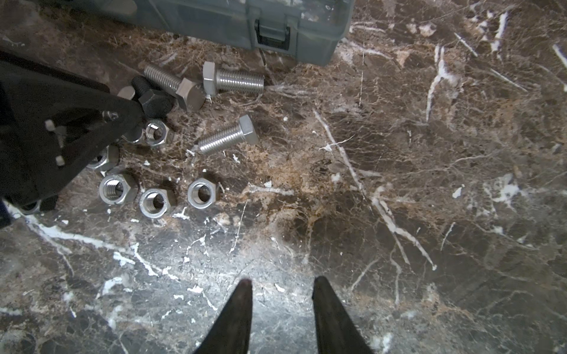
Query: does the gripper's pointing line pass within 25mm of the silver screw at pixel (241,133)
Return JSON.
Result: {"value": false}
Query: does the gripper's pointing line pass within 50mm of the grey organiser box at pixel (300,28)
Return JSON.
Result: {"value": false}
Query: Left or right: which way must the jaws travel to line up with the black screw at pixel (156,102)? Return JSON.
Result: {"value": "left"}
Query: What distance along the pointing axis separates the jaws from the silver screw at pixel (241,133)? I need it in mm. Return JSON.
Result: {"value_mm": 100}
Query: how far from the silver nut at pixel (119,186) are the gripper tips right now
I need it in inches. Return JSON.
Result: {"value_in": 6.7}
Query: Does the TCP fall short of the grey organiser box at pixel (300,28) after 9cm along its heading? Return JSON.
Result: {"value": true}
